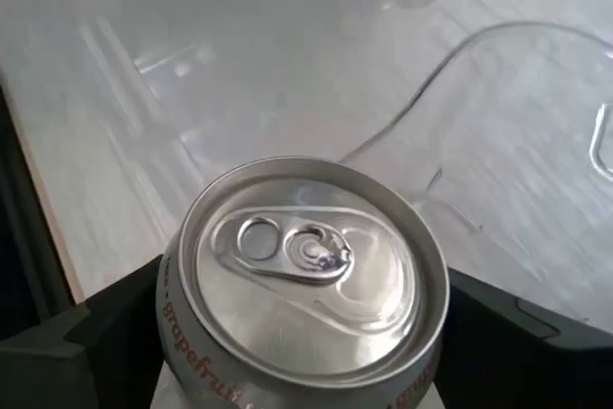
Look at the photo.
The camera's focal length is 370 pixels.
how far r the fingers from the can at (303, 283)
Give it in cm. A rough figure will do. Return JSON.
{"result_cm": 4}

